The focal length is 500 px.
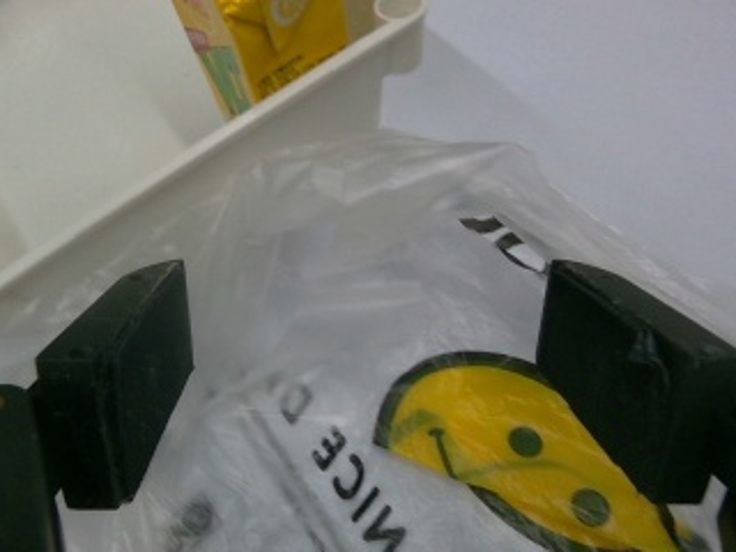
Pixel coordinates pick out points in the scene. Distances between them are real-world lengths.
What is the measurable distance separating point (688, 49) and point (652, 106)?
4.3 cm

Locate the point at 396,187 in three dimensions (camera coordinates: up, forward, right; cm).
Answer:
(2.5, 13.9, 0.8)

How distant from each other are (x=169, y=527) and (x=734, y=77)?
1.049 feet

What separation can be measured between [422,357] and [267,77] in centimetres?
12.1

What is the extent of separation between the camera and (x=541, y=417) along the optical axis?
18.9 cm

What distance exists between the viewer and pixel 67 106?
0.924ft

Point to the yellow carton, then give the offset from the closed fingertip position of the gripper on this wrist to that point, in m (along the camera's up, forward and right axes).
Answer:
(270, 37), offset (0.087, 0.055, -0.035)

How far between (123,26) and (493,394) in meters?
0.311

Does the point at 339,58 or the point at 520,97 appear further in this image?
the point at 520,97

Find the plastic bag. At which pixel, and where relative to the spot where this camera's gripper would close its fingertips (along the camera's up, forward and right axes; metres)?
(392, 346), offset (-0.022, 0.093, 0.008)

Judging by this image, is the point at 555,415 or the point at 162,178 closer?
the point at 162,178

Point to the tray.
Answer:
(162, 162)

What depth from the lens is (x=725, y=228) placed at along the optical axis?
216 millimetres

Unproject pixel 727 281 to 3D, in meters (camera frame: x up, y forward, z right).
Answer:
(-0.002, 0.207, 0.143)

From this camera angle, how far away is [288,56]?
0.572ft

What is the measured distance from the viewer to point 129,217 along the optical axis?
0.519 ft

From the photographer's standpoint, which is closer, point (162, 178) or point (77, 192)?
point (162, 178)

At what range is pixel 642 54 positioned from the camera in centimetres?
25.9

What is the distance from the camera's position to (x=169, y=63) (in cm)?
28.9

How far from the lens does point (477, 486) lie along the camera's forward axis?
0.181 m
